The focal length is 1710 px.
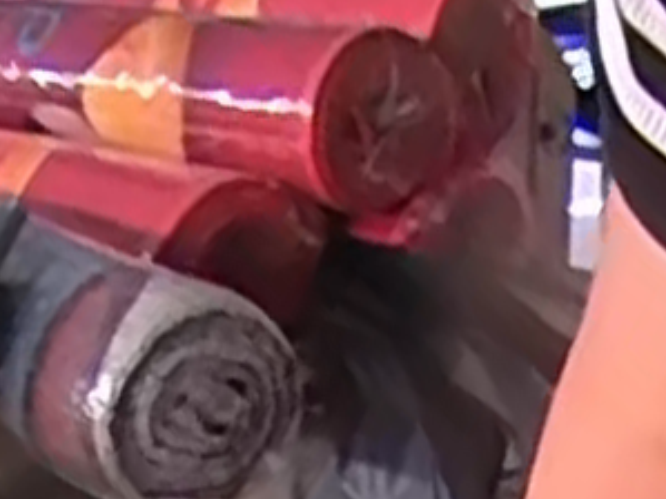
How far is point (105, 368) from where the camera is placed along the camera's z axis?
63.2 cm

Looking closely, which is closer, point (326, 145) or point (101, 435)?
point (101, 435)

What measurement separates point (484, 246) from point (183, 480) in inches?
10.78

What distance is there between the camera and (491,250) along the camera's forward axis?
891mm

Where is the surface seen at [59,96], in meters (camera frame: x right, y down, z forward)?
(-0.151, -0.084, 0.940)

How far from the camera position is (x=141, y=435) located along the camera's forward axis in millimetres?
641

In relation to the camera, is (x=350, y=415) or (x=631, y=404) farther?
(x=350, y=415)

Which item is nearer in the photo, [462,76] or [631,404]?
[631,404]

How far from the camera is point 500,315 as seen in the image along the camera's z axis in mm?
899

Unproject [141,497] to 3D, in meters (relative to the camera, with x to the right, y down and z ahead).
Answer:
(-0.074, 0.096, 0.654)

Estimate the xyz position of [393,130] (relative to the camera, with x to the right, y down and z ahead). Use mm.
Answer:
(28, -57, 827)

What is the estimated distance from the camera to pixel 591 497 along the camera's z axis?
14.36 inches

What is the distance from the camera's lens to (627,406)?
14.25 inches

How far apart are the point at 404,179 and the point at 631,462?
488mm

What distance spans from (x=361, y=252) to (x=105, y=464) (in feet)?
0.845

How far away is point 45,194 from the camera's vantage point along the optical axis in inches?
34.41

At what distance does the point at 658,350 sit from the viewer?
35.6cm

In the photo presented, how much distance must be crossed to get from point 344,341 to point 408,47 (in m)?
0.151

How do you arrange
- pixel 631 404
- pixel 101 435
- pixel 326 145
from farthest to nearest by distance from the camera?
pixel 326 145
pixel 101 435
pixel 631 404

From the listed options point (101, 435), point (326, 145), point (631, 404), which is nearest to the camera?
point (631, 404)

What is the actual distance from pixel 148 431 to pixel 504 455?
1.032 feet

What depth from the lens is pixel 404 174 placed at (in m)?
0.839

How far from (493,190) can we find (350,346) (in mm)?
109
